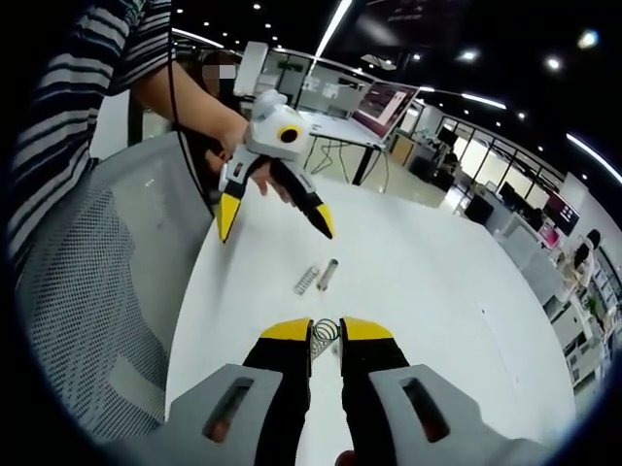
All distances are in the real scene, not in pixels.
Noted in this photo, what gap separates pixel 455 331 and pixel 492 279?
37.5 cm

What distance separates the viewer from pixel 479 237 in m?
0.740

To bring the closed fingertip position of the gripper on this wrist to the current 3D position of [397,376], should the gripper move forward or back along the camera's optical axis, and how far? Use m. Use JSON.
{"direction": "back", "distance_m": 0.075}

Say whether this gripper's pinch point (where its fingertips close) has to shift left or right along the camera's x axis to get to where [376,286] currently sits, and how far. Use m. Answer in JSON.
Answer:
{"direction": "right", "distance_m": 0.094}

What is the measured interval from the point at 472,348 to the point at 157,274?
20.95 inches

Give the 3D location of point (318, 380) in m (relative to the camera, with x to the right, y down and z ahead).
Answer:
(-0.001, 0.169, 0.188)

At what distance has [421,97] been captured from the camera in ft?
15.090

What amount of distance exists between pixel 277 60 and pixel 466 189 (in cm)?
609.4

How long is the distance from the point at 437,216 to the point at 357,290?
0.597m

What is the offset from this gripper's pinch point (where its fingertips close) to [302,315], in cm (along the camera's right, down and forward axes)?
(-2.6, 5.0, 12.9)

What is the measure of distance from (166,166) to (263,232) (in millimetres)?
205

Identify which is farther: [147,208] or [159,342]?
[147,208]

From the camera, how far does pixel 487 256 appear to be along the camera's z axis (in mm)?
607

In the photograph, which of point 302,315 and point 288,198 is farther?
point 288,198

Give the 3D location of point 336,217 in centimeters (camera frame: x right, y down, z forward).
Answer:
(4.0, -2.8, 47.5)

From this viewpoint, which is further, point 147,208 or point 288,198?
point 288,198

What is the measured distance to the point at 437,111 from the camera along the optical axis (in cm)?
469.4

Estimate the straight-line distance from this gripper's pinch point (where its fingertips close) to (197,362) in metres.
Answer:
0.161

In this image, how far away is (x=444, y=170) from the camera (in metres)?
4.324

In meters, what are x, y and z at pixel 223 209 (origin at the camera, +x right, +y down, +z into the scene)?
(-0.096, -0.021, 0.190)

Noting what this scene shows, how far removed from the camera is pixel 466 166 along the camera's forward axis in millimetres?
4499

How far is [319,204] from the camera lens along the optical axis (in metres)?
0.281

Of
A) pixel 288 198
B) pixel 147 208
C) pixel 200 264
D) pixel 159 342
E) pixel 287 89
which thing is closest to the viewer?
pixel 159 342

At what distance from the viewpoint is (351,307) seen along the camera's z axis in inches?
11.30

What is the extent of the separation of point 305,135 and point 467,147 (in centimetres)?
638.9

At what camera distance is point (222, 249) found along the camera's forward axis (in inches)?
11.79

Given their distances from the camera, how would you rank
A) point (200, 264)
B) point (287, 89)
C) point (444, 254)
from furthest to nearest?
point (287, 89)
point (444, 254)
point (200, 264)
